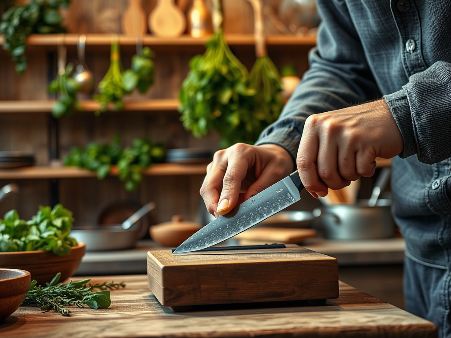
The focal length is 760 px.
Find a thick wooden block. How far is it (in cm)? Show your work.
Location: (242, 276)
Opposite edges: (148, 278), (338, 274)
Span in pixels = √((338 - 148)² + (278 - 274)²) = 190 px
Real span ≈ 23.5 cm
Distance from the camera = focal length × real span / span in pixels = 760 × 23.5 / 190 = 94.0 cm
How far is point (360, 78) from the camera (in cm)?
119.2
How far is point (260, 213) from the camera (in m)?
1.01
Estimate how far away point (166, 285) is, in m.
0.93
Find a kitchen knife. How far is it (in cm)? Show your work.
Location: (246, 214)
Opposite edges: (173, 254), (301, 183)
Span in pixels = √((301 - 173)² + (254 - 183)²) = 146 px
Real span ≈ 19.5 cm
Distance from the camera = focal length × real span / span in pixels = 760 × 19.5 / 146 = 101.5 cm
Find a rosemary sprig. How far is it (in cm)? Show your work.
Location: (69, 295)
Opposite edges: (25, 297), (124, 286)
Span in pixels = √((124 - 25)² + (297 - 286)²) = 100 px
Real span ≈ 12.7 cm
Distance from the camera = focal length × real span / span in pixels = 760 × 12.7 / 100 = 96.5 cm
